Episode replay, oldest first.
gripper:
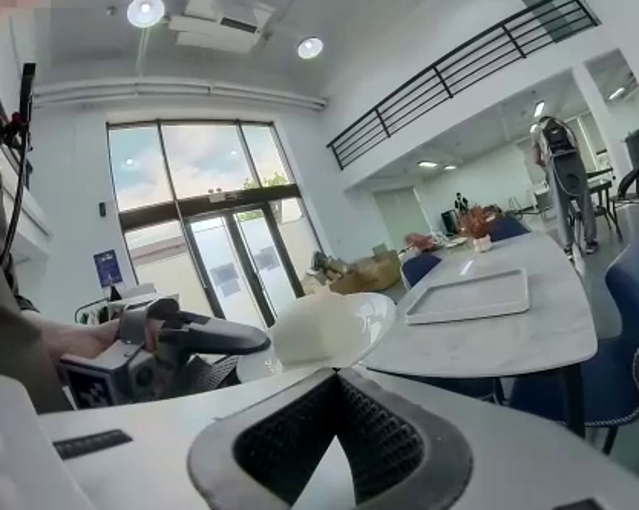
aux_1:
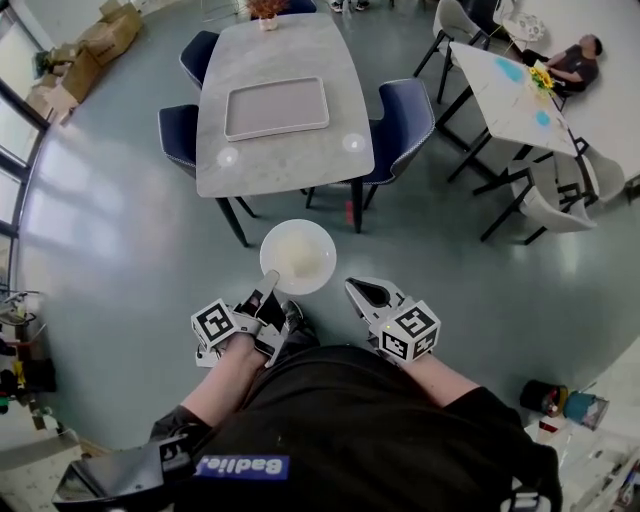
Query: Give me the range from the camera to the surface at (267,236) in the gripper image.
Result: 4.39 meters.
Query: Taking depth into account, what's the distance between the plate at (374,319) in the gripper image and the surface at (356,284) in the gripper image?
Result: 4.17 meters.
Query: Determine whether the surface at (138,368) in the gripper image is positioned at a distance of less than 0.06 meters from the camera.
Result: No.
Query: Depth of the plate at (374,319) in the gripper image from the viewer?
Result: 0.19 meters.
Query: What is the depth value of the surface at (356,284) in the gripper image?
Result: 4.27 meters.
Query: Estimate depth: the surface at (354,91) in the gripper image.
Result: 4.65 meters.
